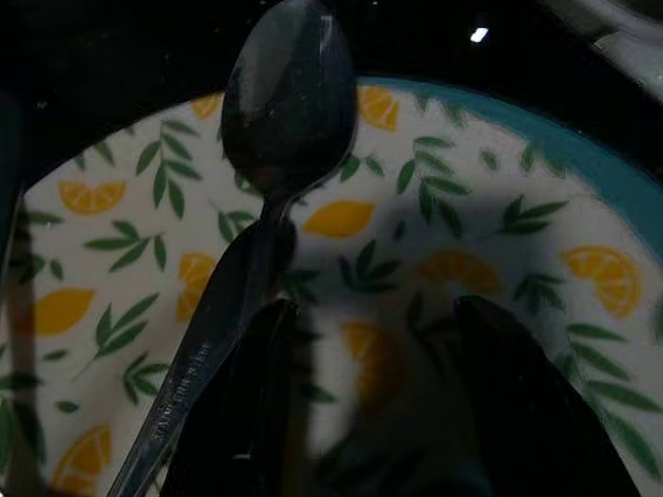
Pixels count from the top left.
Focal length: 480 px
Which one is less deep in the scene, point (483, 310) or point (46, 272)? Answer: Point (483, 310)
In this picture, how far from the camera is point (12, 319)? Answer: 0.120 meters
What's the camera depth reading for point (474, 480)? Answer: 0.095 meters
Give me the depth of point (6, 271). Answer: 0.124 meters
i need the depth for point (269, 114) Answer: 0.127 meters
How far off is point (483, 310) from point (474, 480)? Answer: 0.035 meters
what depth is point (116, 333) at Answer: 0.119 meters
